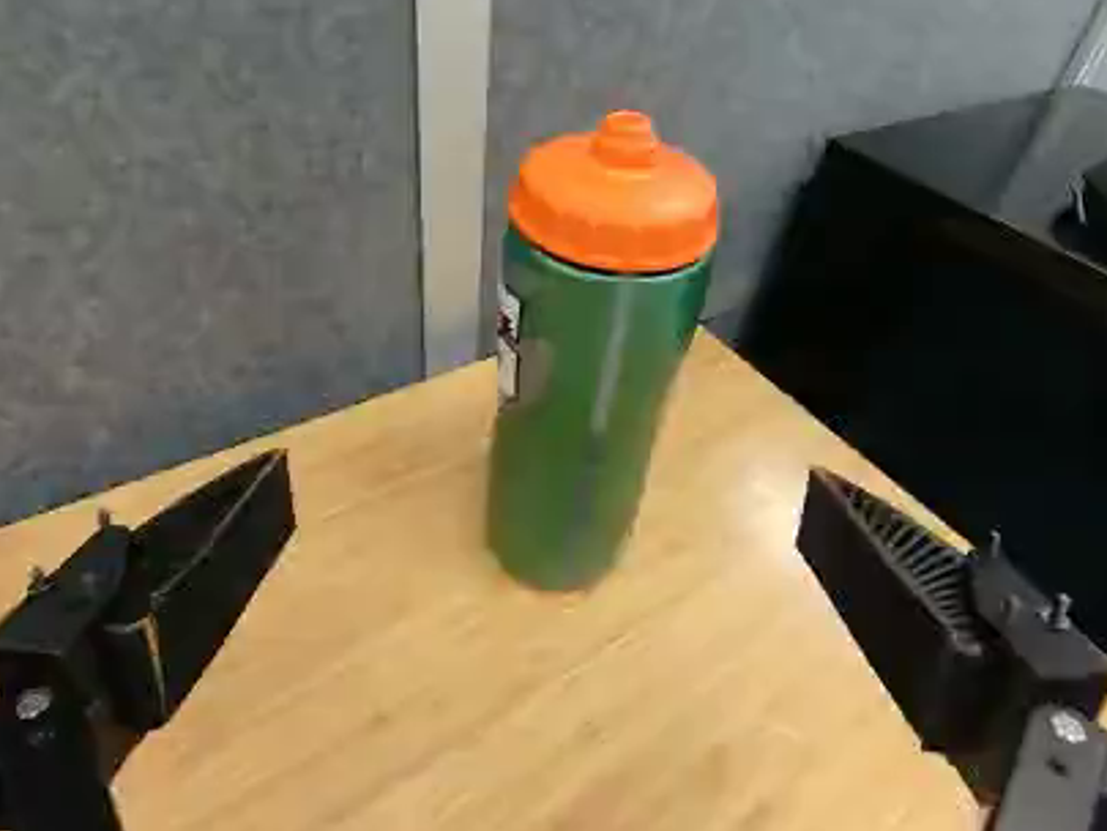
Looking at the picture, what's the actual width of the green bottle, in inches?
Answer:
2.5 in
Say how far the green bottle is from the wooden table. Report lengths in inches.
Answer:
6.1 in
